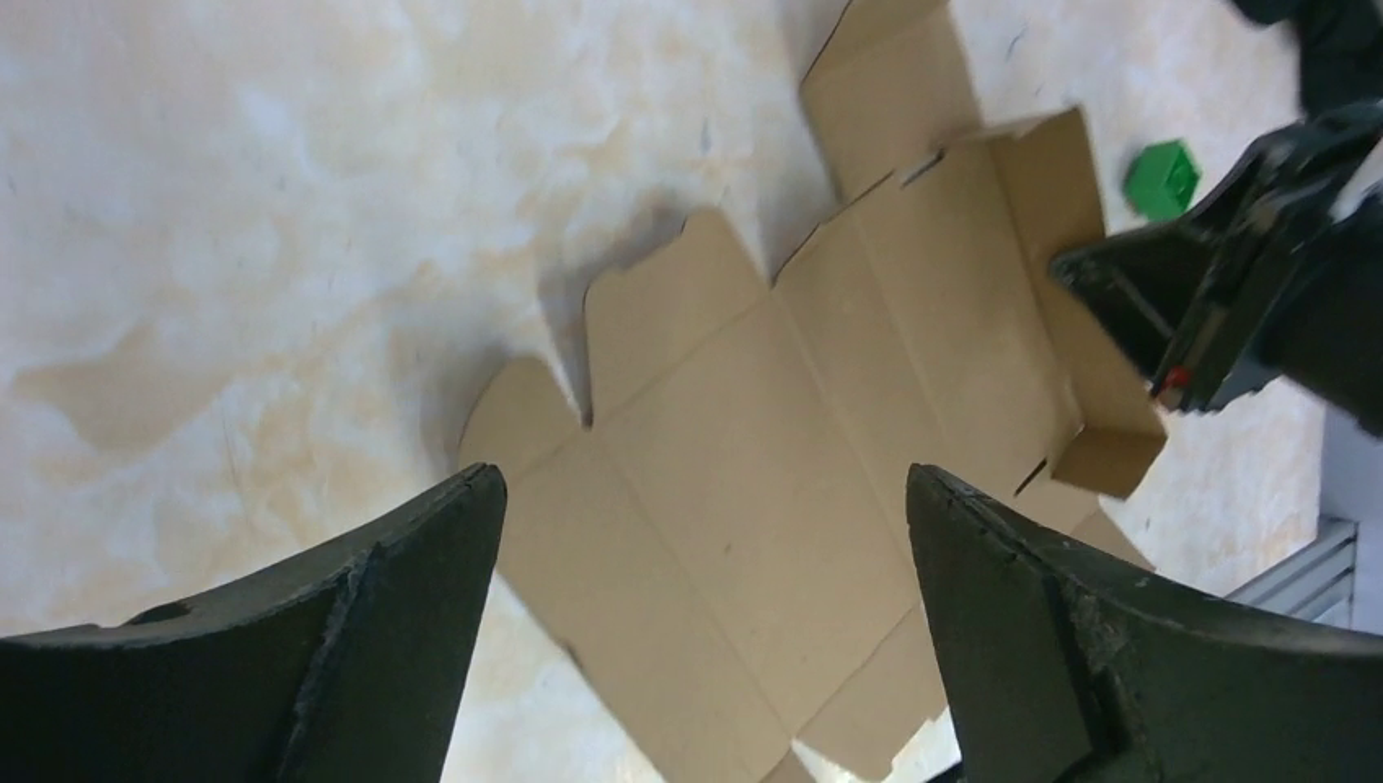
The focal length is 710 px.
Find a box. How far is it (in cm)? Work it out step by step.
Pixel: (708, 561)
Endpoints: (600, 696), (1094, 178)
Size in the image = sqrt((1094 - 600)**2 + (696 - 178)**2) = 716 px
Real size ~ 29.6 cm
Depth = focal length * real size / size in the image = 710 * 29.6 / 716 = 29.4 cm
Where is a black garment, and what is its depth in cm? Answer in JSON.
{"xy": [1341, 85], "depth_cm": 48.9}
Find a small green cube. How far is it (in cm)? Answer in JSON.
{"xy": [1160, 183], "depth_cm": 37.8}
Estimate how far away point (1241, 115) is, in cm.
46.4
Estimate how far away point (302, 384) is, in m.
0.194
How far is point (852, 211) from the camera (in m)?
0.292
